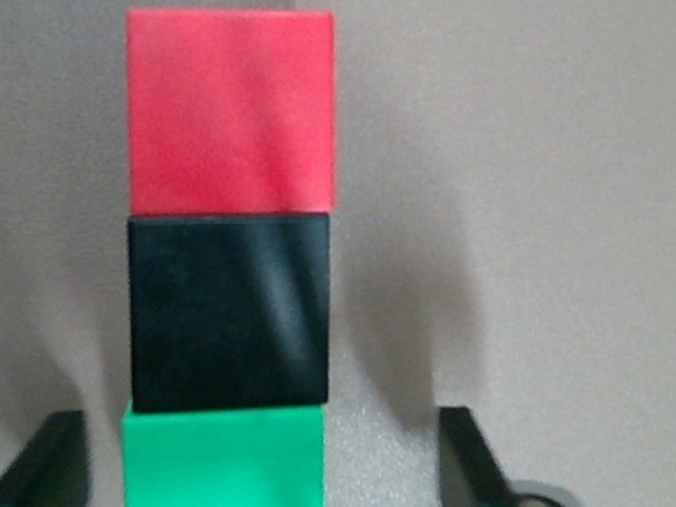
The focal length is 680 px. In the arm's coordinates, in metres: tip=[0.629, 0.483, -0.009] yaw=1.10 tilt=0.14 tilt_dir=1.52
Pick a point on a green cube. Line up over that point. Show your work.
Green cube: pixel (224, 499)
Going straight down, the gripper lands at: (262, 427)
Gap right in the image: about -0.009 m
Gap up in the image: about 0.010 m (as if seen from straight overhead; perspective puts the point's pixel below the landing spot)
Image right, in the arm's axes = (cos(yaw), sin(yaw)) = (cos(1.10), sin(1.10)) = (0.454, 0.891)
Image up, in the arm's axes = (-sin(yaw), cos(yaw)) = (-0.891, 0.454)
Move = gap right * image right + gap up * image up = -0.009 * (0.454, 0.891) + 0.010 * (-0.891, 0.454) = (-0.013, -0.003) m
New position = tip + move = (0.629, 0.483) + (-0.013, -0.003) = (0.616, 0.480) m
Length of the move = sqrt((-0.013)^2 + (-0.003)^2) = 0.013 m
Lined up before moving (within 0.02 m)? 0.013 < 0.02, so yes
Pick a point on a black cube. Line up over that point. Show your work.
Black cube: pixel (229, 310)
Going straight down, the gripper lands at: (262, 427)
Gap right in the image: about -0.008 m
Gap up in the image: about 0.042 m
Image right, in the arm's axes = (cos(yaw), sin(yaw)) = (cos(1.10), sin(1.10)) = (0.454, 0.891)
Image up, in the arm's axes = (-sin(yaw), cos(yaw)) = (-0.891, 0.454)
Move = gap right * image right + gap up * image up = -0.008 * (0.454, 0.891) + 0.042 * (-0.891, 0.454) = (-0.041, 0.012) m
New position = tip + move = (0.629, 0.483) + (-0.041, 0.012) = (0.588, 0.495) m
Length of the move = sqrt((-0.041)^2 + 0.012^2) = 0.043 m
Lined up before moving (within 0.02 m)? 0.043 >= 0.02, so no
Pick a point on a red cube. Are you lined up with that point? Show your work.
Red cube: pixel (229, 109)
Going straight down, the gripper lands at: (262, 427)
Gap right in the image: about -0.008 m
Gap up in the image: about 0.075 m
Image right, in the arm's axes = (cos(yaw), sin(yaw)) = (cos(1.10), sin(1.10)) = (0.454, 0.891)
Image up, in the arm's axes = (-sin(yaw), cos(yaw)) = (-0.891, 0.454)
Move = gap right * image right + gap up * image up = -0.008 * (0.454, 0.891) + 0.075 * (-0.891, 0.454) = (-0.070, 0.027) m
New position = tip + move = (0.629, 0.483) + (-0.070, 0.027) = (0.559, 0.510) m
Length of the move = sqrt((-0.070)^2 + 0.027^2) = 0.075 m
Lined up (within 0.02 m)? 0.075 >= 0.02, so no
